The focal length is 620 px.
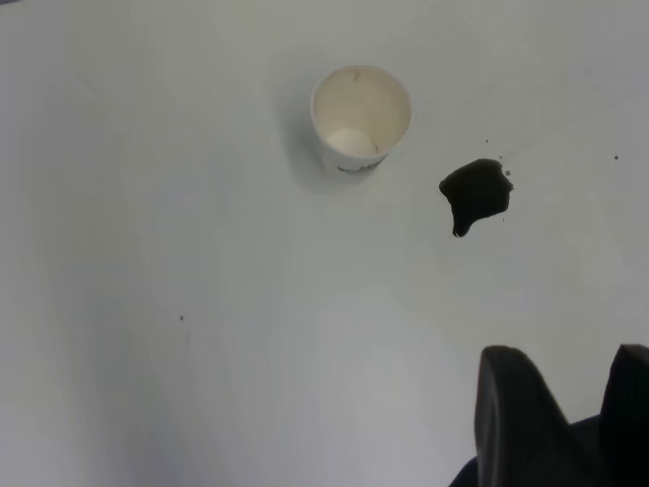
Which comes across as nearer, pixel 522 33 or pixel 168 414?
pixel 168 414

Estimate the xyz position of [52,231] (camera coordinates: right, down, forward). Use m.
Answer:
(-0.270, -0.019, 0.606)

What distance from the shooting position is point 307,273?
62.0 centimetres

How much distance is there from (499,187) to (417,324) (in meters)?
0.171

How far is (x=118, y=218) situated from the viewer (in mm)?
614

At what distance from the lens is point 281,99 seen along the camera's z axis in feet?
2.144

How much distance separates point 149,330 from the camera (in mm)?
596

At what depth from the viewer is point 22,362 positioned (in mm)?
581

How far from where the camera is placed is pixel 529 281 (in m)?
0.638

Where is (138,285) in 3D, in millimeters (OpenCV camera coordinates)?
(-187, 34, 603)

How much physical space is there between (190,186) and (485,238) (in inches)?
12.06

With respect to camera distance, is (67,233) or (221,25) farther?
(221,25)

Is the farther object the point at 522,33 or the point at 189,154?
the point at 522,33

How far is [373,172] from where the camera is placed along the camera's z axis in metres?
0.646

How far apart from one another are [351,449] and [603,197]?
1.219 ft

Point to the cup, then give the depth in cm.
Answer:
[360, 116], 63.0 cm

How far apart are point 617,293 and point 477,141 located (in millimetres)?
213

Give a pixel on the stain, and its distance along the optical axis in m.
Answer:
[477,194], 0.652 m

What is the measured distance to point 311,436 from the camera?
59.0 cm
